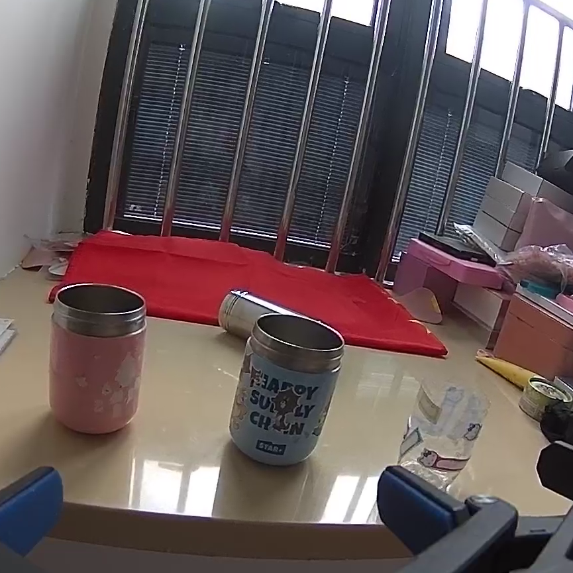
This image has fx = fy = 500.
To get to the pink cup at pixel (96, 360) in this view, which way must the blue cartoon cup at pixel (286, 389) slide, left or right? left
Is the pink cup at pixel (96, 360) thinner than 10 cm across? Yes.
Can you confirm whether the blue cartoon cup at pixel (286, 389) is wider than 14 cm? No.
